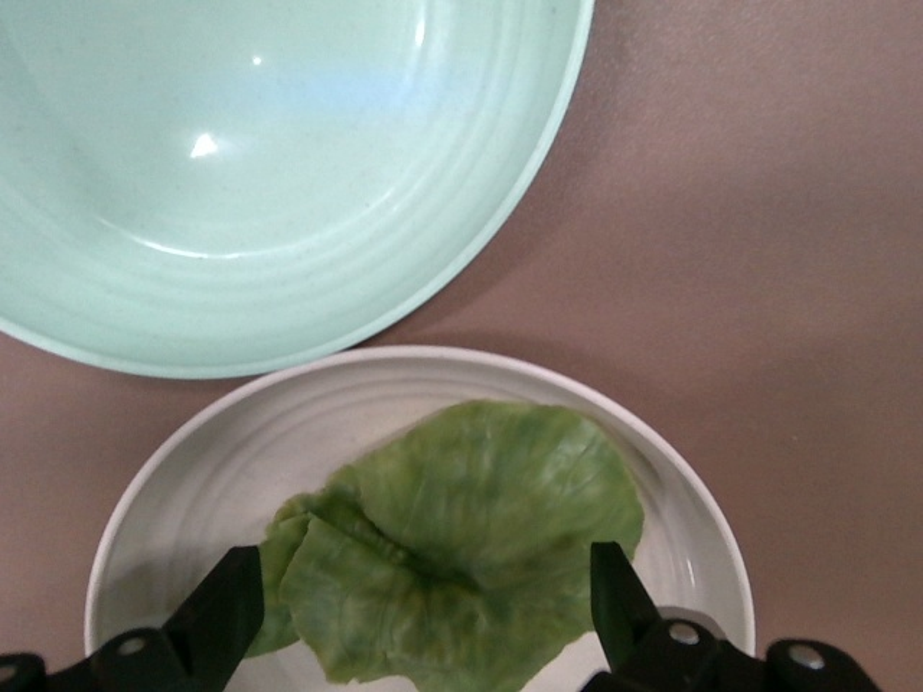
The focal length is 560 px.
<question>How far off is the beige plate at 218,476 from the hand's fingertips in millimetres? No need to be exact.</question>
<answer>65 mm</answer>
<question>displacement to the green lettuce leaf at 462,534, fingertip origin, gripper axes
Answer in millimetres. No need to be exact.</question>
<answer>right 10 mm, up 10 mm, back 10 mm</answer>
